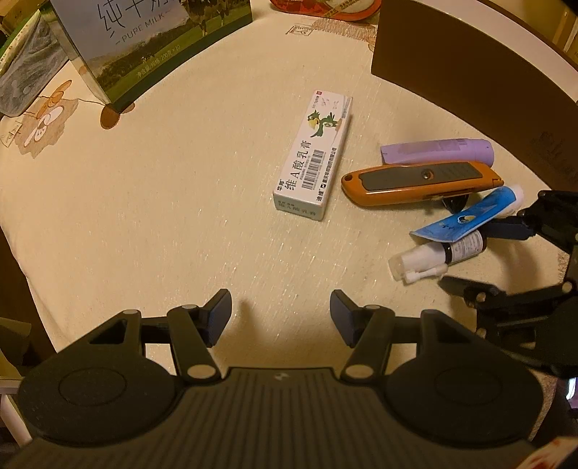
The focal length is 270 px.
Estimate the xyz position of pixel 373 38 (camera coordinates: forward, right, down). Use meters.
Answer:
(0.318, 0.142, -0.293)

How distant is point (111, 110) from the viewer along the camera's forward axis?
297mm

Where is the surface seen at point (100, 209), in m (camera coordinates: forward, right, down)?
(0.240, -0.192, -0.022)

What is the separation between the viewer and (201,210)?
0.753ft

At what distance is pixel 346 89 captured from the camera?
0.898 feet

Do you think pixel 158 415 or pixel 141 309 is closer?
pixel 158 415

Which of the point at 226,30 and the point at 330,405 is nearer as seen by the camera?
the point at 330,405

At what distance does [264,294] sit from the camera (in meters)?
0.200

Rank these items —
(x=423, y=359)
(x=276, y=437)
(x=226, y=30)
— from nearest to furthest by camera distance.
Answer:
(x=276, y=437), (x=423, y=359), (x=226, y=30)

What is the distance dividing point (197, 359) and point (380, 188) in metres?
0.181

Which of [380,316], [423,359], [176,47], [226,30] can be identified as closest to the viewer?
[423,359]

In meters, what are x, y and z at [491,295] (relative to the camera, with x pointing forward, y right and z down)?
(0.130, 0.136, 0.042)

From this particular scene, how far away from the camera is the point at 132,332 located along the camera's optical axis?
74mm

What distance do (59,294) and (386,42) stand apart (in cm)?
45.0

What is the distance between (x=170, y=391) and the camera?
1.99 inches

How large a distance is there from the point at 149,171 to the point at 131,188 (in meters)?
0.026

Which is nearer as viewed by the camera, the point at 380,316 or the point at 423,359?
the point at 423,359

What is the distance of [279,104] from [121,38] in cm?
21.8

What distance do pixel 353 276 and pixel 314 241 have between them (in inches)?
1.63

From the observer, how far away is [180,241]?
0.723ft

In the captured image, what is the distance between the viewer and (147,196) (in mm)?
240

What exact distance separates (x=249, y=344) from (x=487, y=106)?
0.338 meters

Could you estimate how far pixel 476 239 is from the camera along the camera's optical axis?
0.580ft
